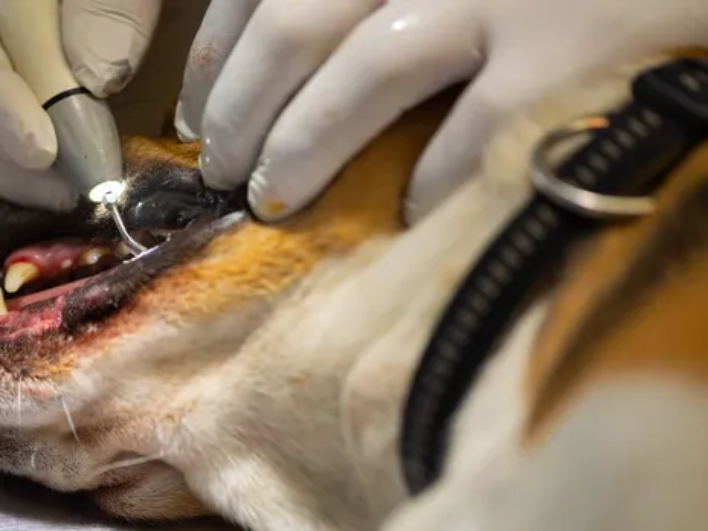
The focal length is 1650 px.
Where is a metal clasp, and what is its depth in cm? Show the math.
Location: (576, 193)
Edge pixels: (539, 142), (643, 215)
Size in the image = sqrt((643 - 539)^2 + (215 - 142)^2) = 127 px
Physical size: about 3.2 cm
Depth = focal length * physical size / size in the image = 1650 * 3.2 / 127 = 41.6 cm
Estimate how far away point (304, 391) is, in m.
0.484
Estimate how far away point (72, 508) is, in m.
0.567
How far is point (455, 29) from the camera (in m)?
0.466
